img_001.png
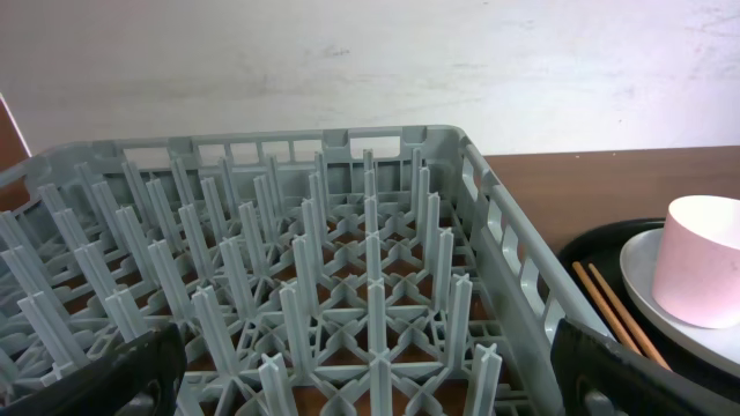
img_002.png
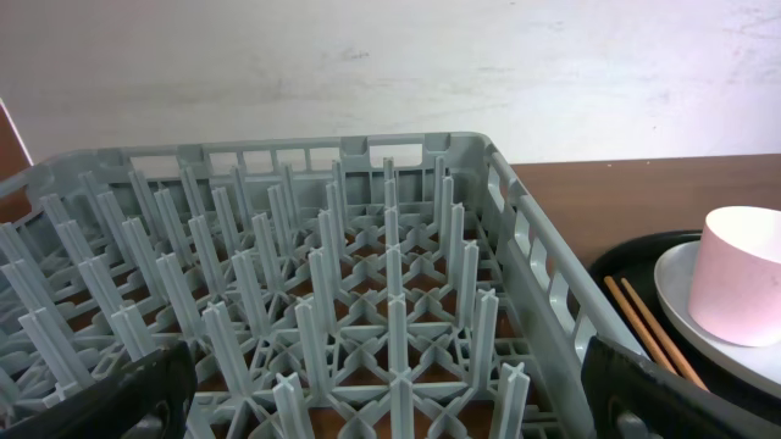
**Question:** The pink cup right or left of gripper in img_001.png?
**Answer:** right

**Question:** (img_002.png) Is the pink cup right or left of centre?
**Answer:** right

